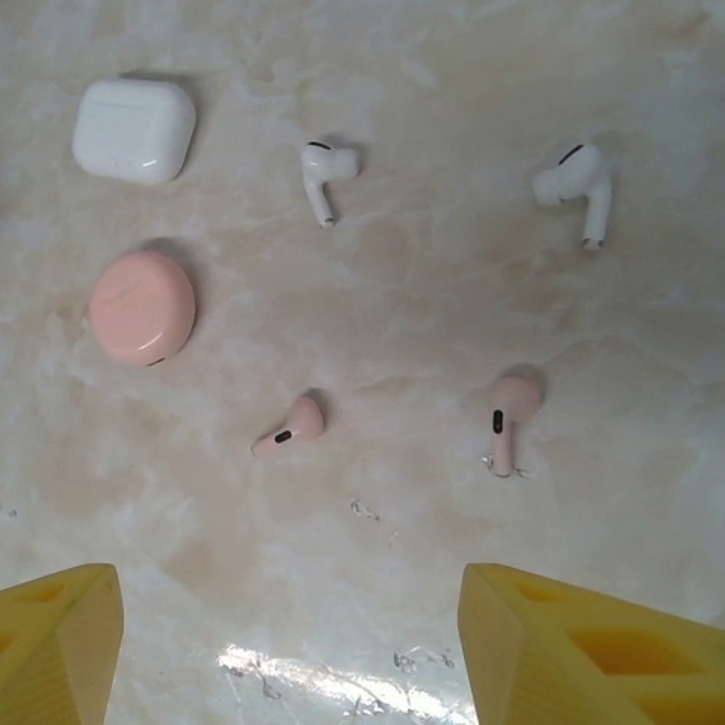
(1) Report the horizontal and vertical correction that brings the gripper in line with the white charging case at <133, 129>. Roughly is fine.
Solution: It needs 66 mm to the left and 55 mm up.
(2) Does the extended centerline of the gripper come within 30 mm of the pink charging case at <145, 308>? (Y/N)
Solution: N
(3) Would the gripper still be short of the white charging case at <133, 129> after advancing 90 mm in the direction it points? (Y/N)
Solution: Y
